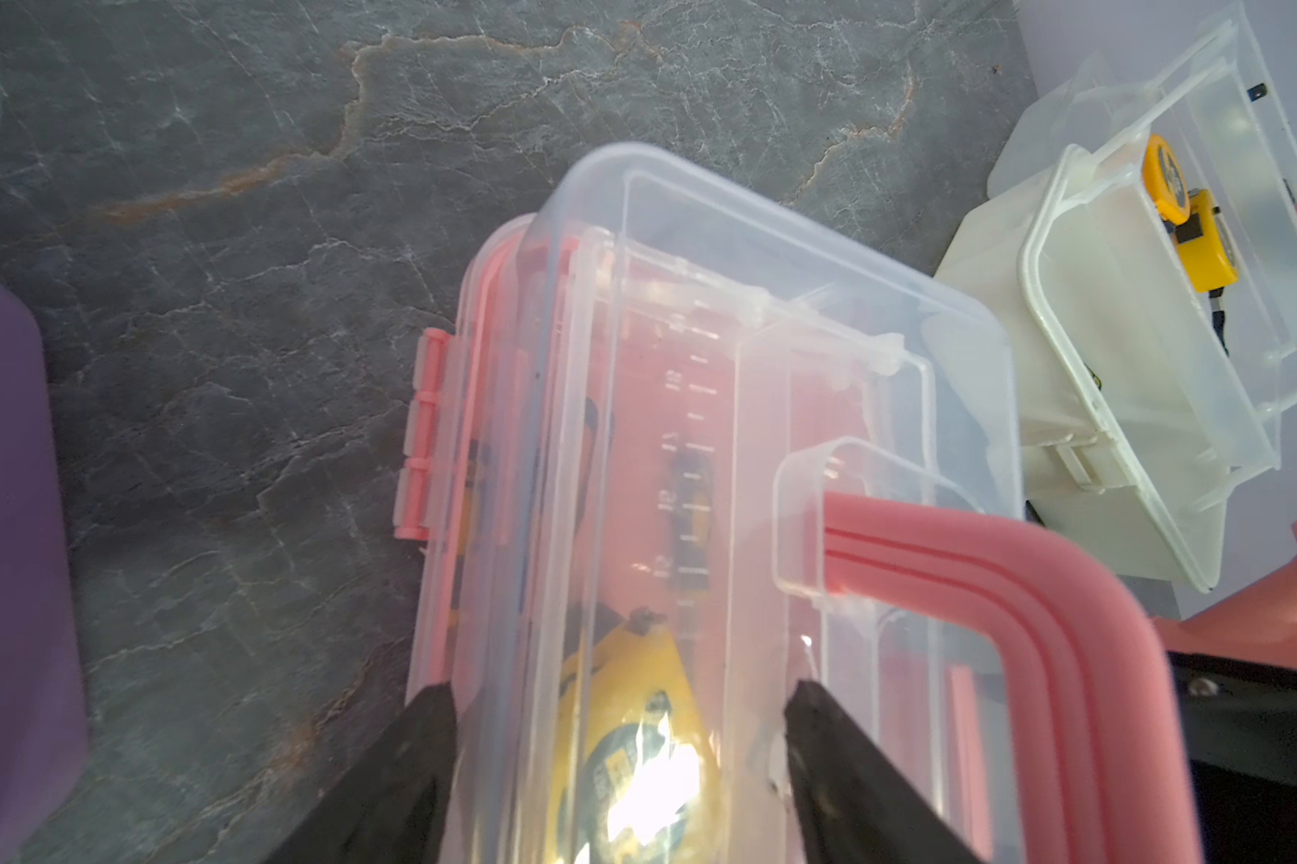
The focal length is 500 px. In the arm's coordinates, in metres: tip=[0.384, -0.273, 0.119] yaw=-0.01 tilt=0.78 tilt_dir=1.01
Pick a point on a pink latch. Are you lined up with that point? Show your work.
Pink latch: at (410, 506)
Where the gripper would land if lowered straight down: (482, 624)
Gap right in the image ≈ -0.029 m
Gap up in the image ≈ 0.041 m
Image right, in the arm's axes = (cos(yaw), sin(yaw)) = (cos(-0.01), sin(-0.01)) = (1.000, -0.010)
Image up, in the arm's axes = (-sin(yaw), cos(yaw)) = (0.010, 1.000)
Move = gap right × image right + gap up × image up = -0.029 × (1.000, -0.010) + 0.041 × (0.010, 1.000) = (-0.029, 0.041) m
Goal = tip + move = (0.384, -0.273) + (-0.029, 0.041) = (0.355, -0.232) m
Distance to move = √((-0.029)² + 0.041²) = 0.050 m
Lined up (within 0.02 m)? 0.050 ≥ 0.02, so no
